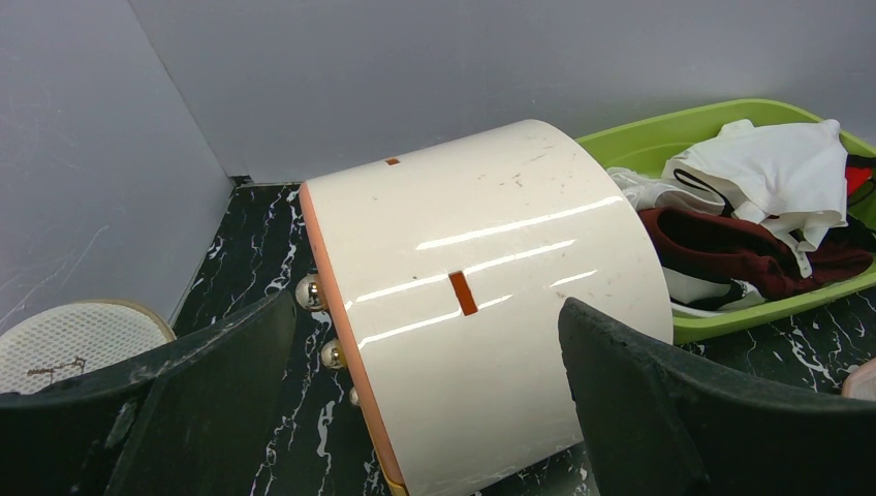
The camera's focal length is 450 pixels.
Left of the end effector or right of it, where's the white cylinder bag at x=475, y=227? right
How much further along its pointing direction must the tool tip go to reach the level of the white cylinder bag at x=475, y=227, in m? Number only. 0.078
